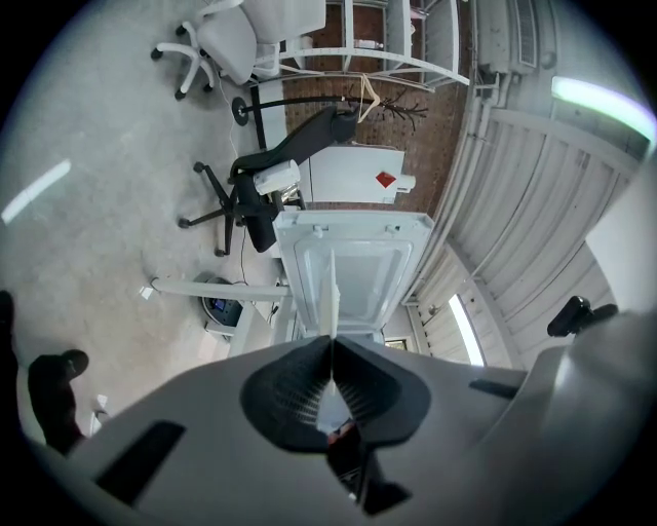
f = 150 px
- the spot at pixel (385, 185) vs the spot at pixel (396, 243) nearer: the spot at pixel (396, 243)
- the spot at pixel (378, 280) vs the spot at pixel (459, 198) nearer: the spot at pixel (378, 280)
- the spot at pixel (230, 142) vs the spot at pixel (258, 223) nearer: the spot at pixel (258, 223)
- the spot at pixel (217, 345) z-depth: 808 mm
